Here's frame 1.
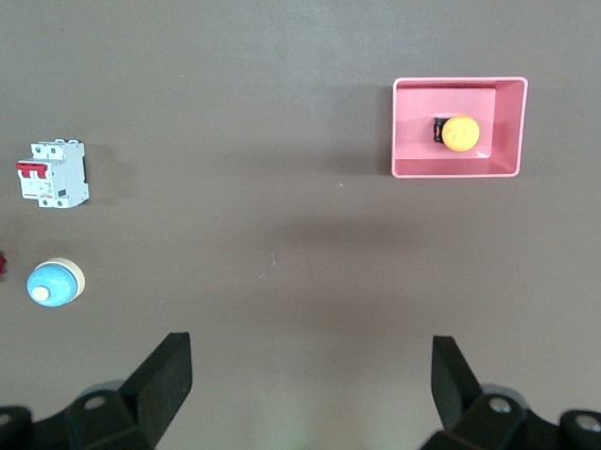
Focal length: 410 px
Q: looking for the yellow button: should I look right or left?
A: right
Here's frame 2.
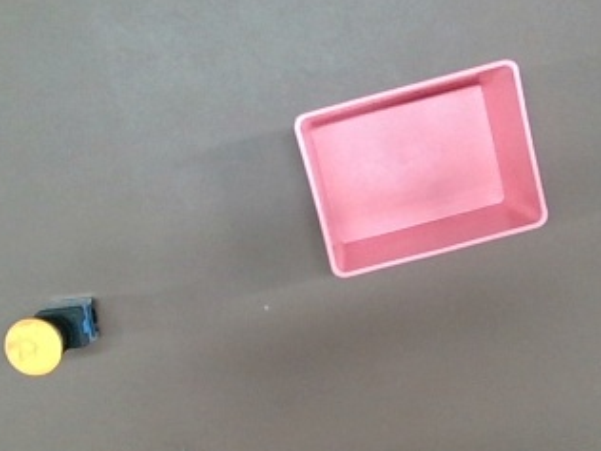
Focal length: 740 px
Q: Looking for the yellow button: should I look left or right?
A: left
